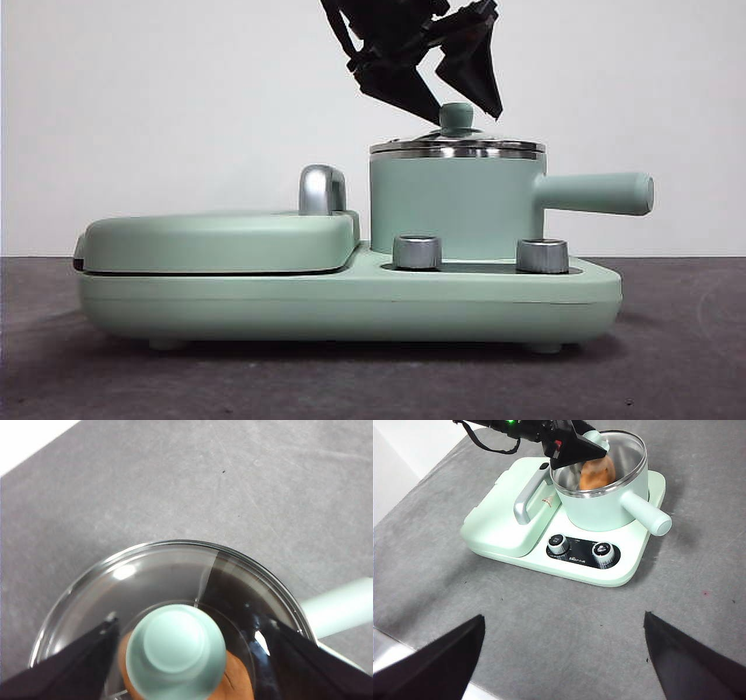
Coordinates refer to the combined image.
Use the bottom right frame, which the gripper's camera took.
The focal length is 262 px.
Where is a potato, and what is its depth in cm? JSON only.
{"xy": [596, 474], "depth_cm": 42.3}
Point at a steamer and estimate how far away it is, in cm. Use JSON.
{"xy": [598, 504], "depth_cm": 40.3}
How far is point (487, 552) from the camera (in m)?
0.52
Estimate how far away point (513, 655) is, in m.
0.43
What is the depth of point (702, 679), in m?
0.08
